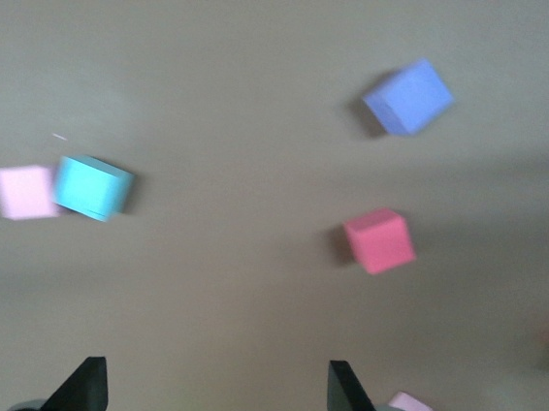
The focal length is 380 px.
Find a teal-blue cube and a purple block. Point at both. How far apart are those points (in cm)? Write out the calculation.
Teal-blue cube: at (93, 188), depth ~ 44.0 cm
Purple block: at (23, 188), depth ~ 45.9 cm
Difference across the image ~ 9.4 cm
Depth difference = 45.9 - 44.0 = 1.9 cm
Total distance = sqrt(difference across the image**2 + depth difference**2) = sqrt(9.4**2 + 1.9**2) = 9.6 cm
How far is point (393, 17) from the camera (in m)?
0.46
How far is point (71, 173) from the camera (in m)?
0.43
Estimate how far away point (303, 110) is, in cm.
48.3
